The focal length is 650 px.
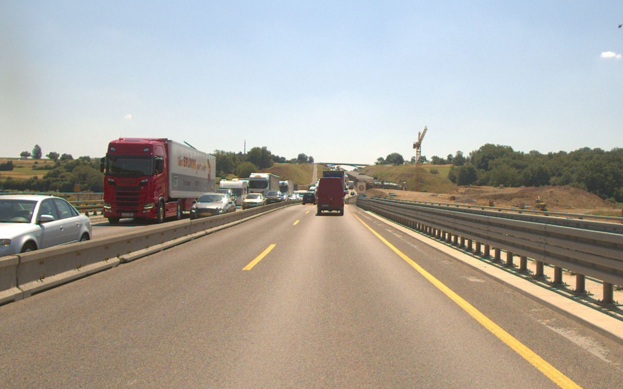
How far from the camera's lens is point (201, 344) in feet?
22.3

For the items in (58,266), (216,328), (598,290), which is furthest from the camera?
(58,266)

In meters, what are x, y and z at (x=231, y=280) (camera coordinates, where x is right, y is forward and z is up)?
(-1.43, 11.77, -1.47)

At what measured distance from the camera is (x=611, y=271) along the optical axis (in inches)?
335

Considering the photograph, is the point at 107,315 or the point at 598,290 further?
the point at 598,290

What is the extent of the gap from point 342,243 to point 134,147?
14.7m

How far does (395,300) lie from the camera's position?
968 cm

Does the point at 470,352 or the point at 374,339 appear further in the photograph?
the point at 374,339

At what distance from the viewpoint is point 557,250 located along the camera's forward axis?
10.4 meters

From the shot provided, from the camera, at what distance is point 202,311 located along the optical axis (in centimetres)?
861

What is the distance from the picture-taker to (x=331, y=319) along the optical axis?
8.09m

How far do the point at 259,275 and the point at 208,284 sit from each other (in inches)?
56.6

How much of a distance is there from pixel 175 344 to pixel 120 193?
2588 cm

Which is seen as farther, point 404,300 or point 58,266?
point 58,266

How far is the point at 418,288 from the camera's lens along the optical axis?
36.0 ft

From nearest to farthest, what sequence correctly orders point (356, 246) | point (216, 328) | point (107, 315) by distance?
point (216, 328)
point (107, 315)
point (356, 246)

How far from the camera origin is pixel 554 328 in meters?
7.65

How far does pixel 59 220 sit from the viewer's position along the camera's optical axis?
12.7 meters

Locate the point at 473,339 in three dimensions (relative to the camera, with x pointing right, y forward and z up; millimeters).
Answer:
(1776, 7075, -1512)

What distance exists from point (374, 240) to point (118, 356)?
53.4 feet

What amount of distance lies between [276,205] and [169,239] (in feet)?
129

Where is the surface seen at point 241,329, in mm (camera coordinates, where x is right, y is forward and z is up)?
(-801, 7540, -1477)

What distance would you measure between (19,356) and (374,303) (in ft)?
15.8
